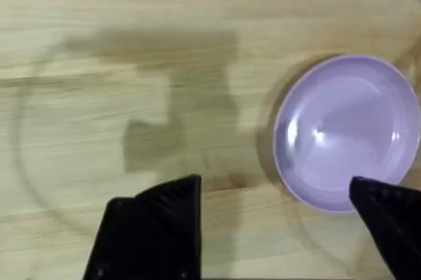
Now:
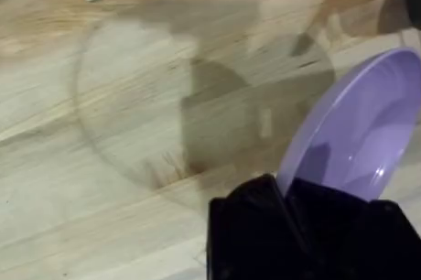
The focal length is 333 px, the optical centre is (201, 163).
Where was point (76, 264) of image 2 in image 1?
[50, 268]
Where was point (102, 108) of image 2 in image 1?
[151, 77]
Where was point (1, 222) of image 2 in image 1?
out of view
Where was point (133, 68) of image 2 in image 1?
[203, 40]
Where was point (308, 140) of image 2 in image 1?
moved
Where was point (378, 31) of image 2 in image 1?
out of view
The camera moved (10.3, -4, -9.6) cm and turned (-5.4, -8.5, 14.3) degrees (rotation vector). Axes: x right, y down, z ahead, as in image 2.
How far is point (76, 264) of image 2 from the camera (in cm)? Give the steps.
Same point in image 1: (50, 268)
Lens distortion: small
Corrected for the turn = (50, 268) rotated by (5.4, 8.5, -14.3) degrees = (133, 256)
Parallax in x = 133 - 76 = 57 px
Pixels from centre = 133 - 201 = -68 px
Depth = (focal length · move right - pixels from centre · move ahead) / parallax = (333 · 10.3 - (-68) · (-9.6)) / 57 = (3429.9 - 652.8) / 57 = 2777.1 / 57 = 48.7 cm
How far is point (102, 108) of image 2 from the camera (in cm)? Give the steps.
Same point in image 1: (151, 77)
Lens distortion: small
Corrected for the turn = (151, 77) rotated by (5.4, 8.5, -14.3) degrees = (176, 54)
Parallax in x = 176 - 102 = 74 px
Pixels from centre = 176 - 201 = -25 px
Depth = (focal length · move right - pixels from centre · move ahead) / parallax = (333 · 10.3 - (-25) · (-9.6)) / 74 = (3429.9 - 240) / 74 = 3189.9 / 74 = 43.1 cm
